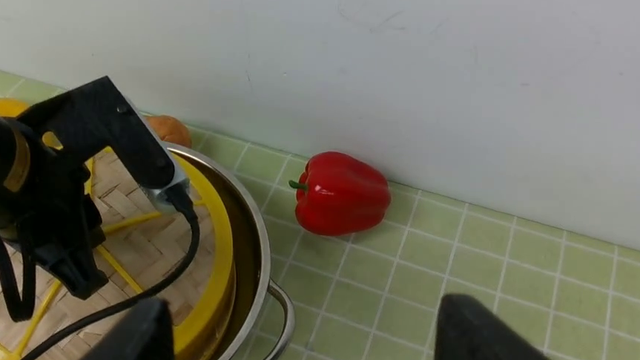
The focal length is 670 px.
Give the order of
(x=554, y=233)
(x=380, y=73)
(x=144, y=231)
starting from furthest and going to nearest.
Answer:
(x=554, y=233), (x=380, y=73), (x=144, y=231)

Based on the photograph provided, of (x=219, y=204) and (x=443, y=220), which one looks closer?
(x=219, y=204)

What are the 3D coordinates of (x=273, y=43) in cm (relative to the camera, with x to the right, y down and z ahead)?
(-4.3, -12.5, 61.4)

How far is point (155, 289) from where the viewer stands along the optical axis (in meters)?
0.513

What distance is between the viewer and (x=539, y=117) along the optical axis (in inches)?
22.99

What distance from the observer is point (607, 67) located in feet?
1.723

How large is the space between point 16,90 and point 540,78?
575 mm

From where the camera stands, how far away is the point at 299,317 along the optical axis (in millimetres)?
609

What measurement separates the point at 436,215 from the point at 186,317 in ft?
0.942

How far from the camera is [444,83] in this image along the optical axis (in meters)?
0.587

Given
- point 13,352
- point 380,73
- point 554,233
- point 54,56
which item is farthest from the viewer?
point 54,56

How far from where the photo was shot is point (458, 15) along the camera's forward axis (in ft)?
1.740

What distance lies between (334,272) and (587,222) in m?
0.248

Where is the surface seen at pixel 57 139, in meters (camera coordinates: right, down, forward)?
(-0.162, -0.025, 0.408)

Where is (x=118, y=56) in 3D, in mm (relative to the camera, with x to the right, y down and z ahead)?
(-213, -131, 700)

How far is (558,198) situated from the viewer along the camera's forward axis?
0.651 meters

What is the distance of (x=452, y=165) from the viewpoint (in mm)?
662

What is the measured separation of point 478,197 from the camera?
68.7 cm

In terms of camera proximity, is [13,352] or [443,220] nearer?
[13,352]

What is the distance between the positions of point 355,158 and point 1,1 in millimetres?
408

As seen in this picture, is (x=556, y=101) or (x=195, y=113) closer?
(x=556, y=101)

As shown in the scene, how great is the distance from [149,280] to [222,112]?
0.819ft

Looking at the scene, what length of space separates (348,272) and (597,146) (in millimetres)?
243
